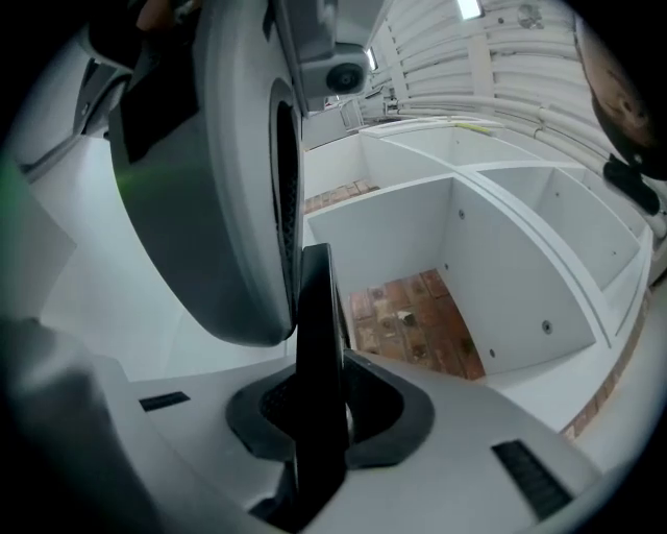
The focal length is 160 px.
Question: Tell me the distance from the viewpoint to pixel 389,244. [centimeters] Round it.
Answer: It's 27 cm away.

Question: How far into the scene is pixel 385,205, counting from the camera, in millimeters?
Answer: Pixel 385,205 sits about 209 mm away.

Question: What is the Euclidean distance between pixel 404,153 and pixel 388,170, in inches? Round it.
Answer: That's roughly 7 in.

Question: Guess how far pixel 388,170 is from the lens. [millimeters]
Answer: It's roughly 483 mm from the lens.

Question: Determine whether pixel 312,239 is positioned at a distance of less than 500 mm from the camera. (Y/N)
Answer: Y

